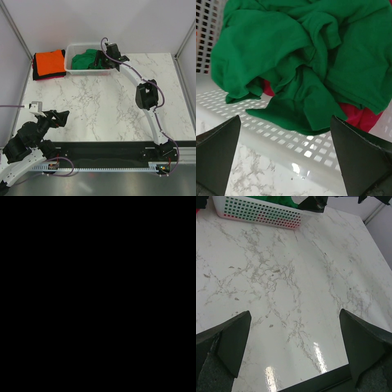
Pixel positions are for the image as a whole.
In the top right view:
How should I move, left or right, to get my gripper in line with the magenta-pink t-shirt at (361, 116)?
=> Right, no doubt.
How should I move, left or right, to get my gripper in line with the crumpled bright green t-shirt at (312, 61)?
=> Right, no doubt.
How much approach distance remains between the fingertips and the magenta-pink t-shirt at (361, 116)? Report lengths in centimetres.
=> About 1.6 centimetres, forward only.
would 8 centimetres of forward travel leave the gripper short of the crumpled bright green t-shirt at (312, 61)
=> Nope
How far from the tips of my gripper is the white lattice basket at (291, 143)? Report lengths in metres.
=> approx 0.035 metres
